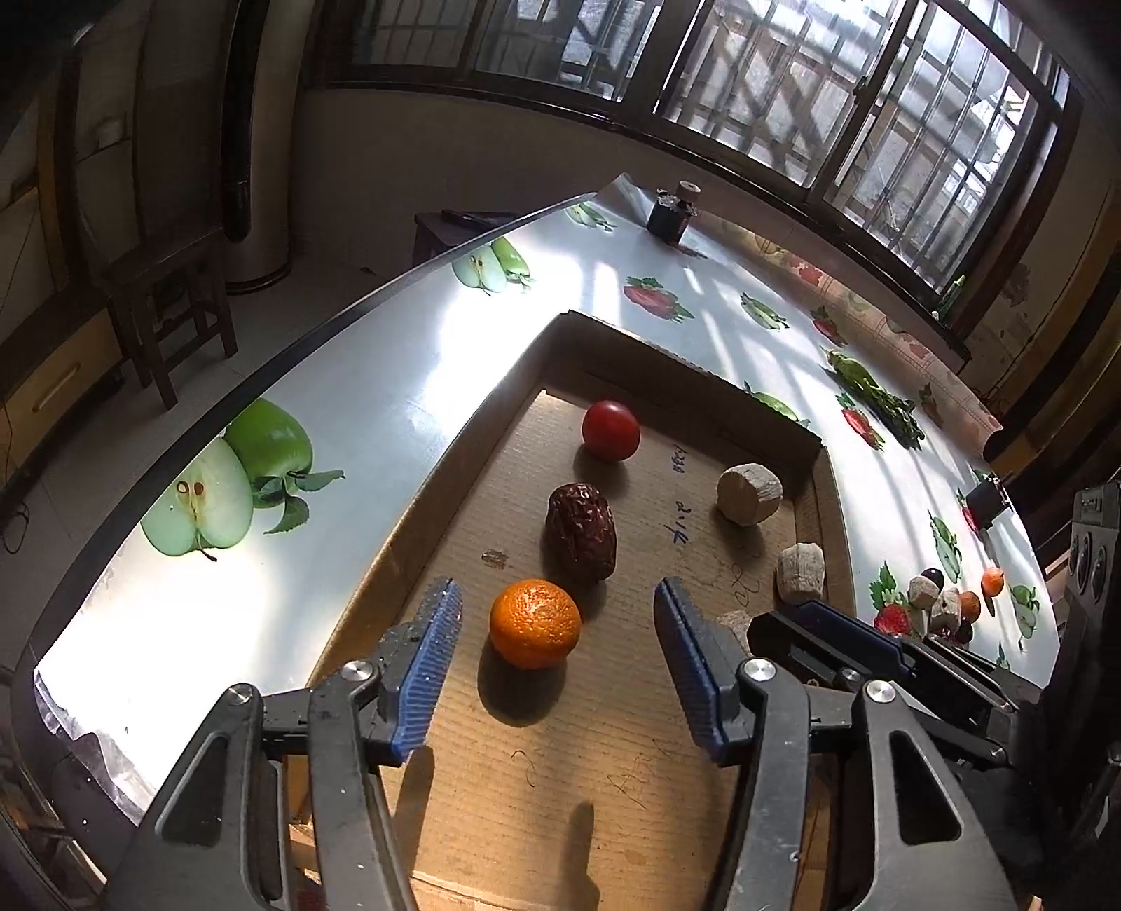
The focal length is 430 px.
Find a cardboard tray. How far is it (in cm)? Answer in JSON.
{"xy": [566, 785], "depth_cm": 12.9}
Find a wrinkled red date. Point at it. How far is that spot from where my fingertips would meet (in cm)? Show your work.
Where the fingertips would meet: pixel (558, 584), depth ~ 13.1 cm
Wrinkled red date: pixel (578, 523), depth ~ 17.7 cm
Forward = object depth - fingertip depth = 17.7 - 13.1 = 4.6 cm
Right of the fingertips ~ 0.8 cm
Down from the fingertips ~ -1.4 cm
Total distance = sqrt(forward**2 + right**2 + down**2) = sqrt(4.6**2 + 0.8**2 + (-1.4)**2) = 4.9 cm
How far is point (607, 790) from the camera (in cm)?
13.2
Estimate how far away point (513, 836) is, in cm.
11.2
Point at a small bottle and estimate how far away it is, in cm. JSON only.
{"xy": [671, 213], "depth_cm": 53.0}
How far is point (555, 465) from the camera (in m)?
0.225
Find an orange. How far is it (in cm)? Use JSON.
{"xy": [534, 618], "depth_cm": 14.3}
